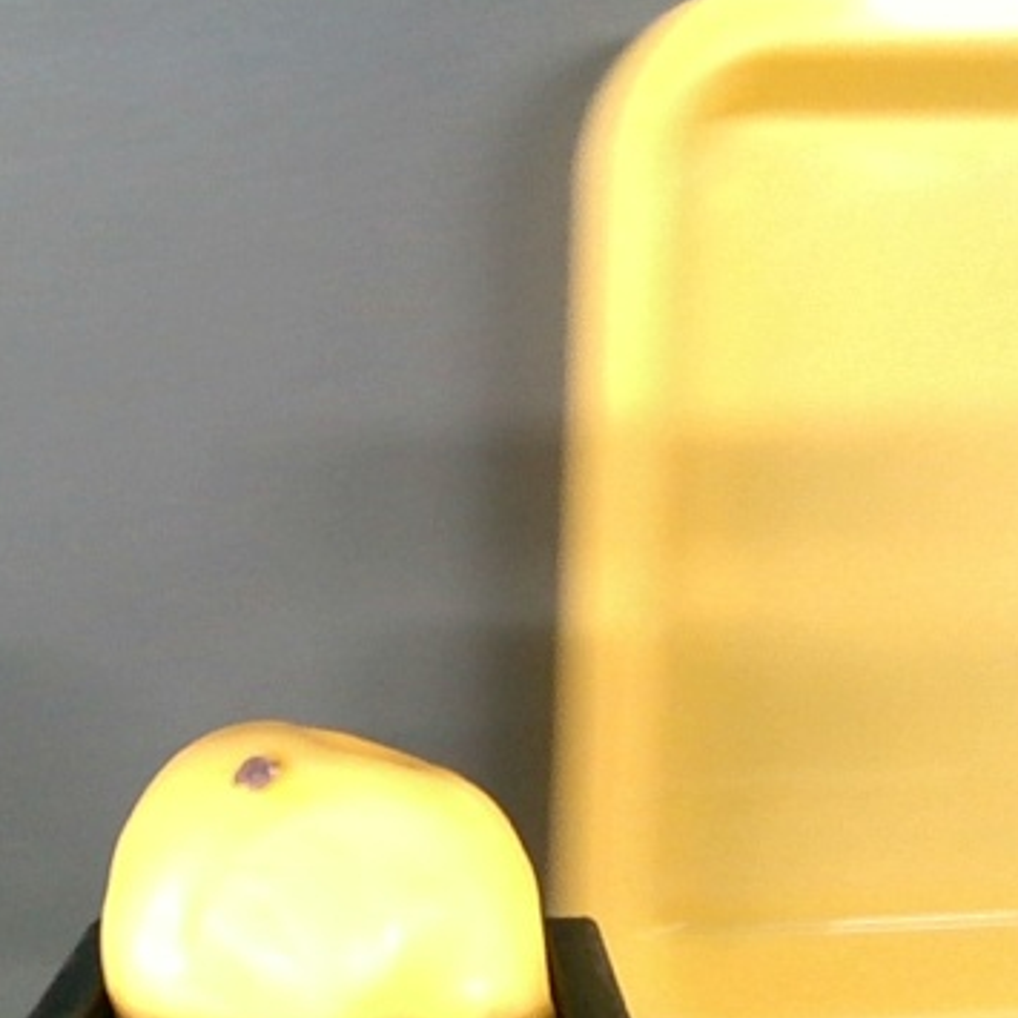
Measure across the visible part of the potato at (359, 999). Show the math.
Physical size ≈ 5.4 cm
Edges: (110, 999), (552, 999)
Size in pixels = 552 - 110 = 442 px
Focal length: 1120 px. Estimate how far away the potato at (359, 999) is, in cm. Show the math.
Depth = focal length · physical size / size in pixels = 1120 · 5.4 / 442 = 13.7 cm
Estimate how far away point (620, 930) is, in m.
0.30
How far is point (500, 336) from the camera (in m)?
0.26
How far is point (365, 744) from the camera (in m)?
0.14
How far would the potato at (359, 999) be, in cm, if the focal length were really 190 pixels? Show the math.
Depth = focal length · physical size / size in pixels = 190 · 5.4 / 442 = 2.3 cm
